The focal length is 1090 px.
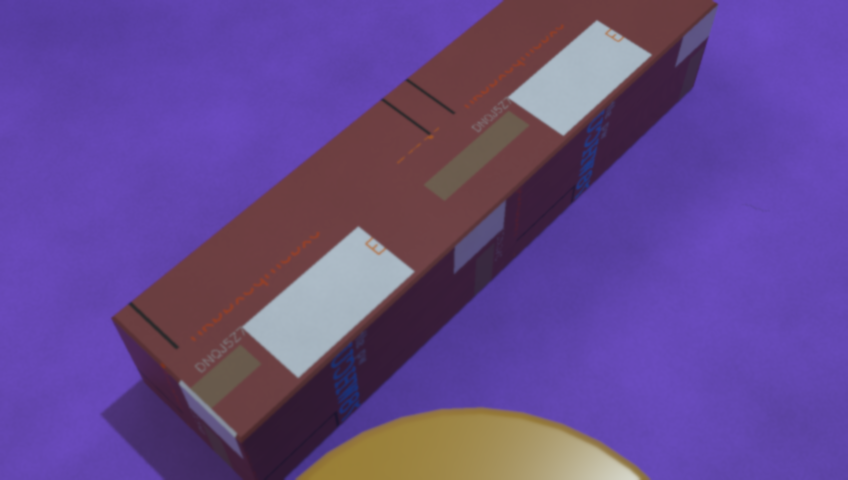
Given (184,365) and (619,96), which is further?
(619,96)

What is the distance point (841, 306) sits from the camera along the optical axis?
31.0cm

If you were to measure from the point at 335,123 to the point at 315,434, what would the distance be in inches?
4.33

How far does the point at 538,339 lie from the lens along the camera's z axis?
0.999ft

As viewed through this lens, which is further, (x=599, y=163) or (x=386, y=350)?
(x=599, y=163)

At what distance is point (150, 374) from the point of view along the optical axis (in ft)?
0.917

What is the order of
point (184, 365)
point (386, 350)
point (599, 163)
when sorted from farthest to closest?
point (599, 163)
point (386, 350)
point (184, 365)

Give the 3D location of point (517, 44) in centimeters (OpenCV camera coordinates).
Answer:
(2.7, -5.6, 31.3)

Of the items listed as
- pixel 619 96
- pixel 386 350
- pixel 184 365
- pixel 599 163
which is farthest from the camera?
pixel 599 163

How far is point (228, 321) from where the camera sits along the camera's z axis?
0.868 ft

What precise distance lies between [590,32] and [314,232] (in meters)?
0.103

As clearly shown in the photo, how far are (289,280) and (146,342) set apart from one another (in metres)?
0.038

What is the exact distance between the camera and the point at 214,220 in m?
0.327

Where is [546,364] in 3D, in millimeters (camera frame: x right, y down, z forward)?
(34, 34, 300)

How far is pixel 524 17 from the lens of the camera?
319 mm

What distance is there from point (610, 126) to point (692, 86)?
0.054 m

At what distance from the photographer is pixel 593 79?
1.003ft

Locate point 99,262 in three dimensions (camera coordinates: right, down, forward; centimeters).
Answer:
(-9.5, 0.7, 32.0)

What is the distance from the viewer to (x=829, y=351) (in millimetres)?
302

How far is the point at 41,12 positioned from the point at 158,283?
0.152m

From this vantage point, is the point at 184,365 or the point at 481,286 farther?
the point at 481,286

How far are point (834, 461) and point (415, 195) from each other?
130 millimetres

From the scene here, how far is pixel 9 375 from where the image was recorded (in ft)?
0.984
